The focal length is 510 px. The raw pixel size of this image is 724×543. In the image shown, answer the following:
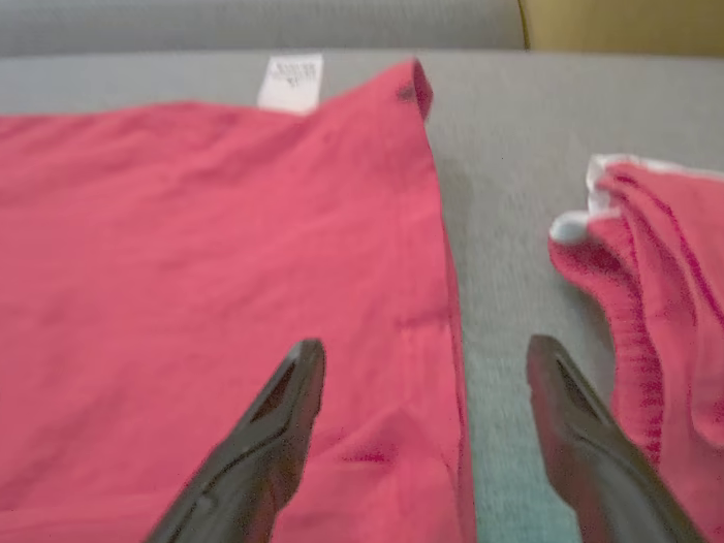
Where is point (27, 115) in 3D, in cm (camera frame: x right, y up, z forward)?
(-15.9, 7.4, 26.4)

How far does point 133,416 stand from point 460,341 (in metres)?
0.10

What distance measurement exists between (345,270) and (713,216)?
0.12 meters

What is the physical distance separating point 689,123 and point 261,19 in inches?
13.85

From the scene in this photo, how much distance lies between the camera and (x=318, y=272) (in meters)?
0.18

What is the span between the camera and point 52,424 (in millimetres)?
153

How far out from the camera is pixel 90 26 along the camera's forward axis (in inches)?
18.51

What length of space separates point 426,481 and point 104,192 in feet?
0.57

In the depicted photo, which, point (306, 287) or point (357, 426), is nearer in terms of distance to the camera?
point (357, 426)

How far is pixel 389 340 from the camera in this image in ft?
0.53

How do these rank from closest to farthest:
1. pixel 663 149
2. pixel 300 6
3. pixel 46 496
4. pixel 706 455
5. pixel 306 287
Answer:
pixel 706 455 < pixel 46 496 < pixel 306 287 < pixel 663 149 < pixel 300 6

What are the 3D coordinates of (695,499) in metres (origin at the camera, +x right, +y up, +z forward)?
(0.076, -0.052, 0.104)

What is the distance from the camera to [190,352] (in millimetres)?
165

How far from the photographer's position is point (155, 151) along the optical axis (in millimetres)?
238

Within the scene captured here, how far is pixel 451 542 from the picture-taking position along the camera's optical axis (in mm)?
118

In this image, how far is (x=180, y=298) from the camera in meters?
0.18

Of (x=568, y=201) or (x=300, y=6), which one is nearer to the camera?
(x=568, y=201)

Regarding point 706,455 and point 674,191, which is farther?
point 674,191

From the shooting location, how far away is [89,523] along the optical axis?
5.07 inches

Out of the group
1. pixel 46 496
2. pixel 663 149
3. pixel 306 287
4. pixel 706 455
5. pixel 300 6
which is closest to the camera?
pixel 706 455

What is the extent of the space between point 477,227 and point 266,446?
139 millimetres

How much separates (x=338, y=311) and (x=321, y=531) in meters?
0.07

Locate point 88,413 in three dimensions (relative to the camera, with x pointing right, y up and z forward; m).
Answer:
(-0.080, -0.042, 0.154)
